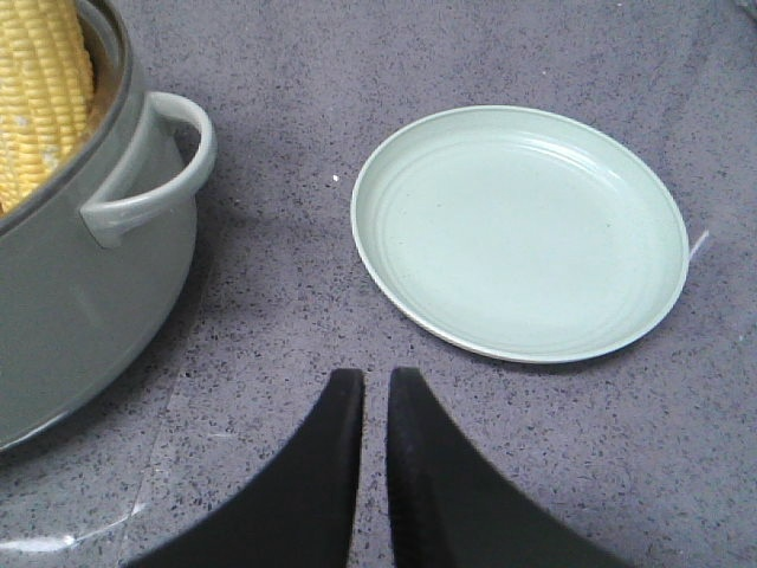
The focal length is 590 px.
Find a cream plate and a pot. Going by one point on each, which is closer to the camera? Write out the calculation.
Cream plate: pixel (511, 227), depth ≈ 37.2 cm
Pot: pixel (98, 247), depth ≈ 23.8 cm
Compare the depths: 23.8 < 37.2
Closer to the camera: pot
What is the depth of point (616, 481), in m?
0.288
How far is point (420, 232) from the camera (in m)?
0.367
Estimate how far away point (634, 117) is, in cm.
45.0
